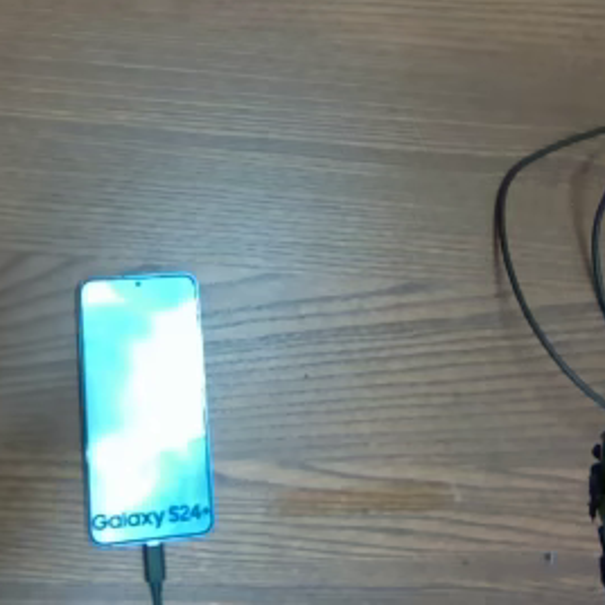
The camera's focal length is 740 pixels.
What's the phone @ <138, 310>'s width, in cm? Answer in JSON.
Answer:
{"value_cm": 7.5}
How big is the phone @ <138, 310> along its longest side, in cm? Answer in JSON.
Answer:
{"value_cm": 16.0}
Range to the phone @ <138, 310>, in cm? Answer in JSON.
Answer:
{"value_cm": 46.4}
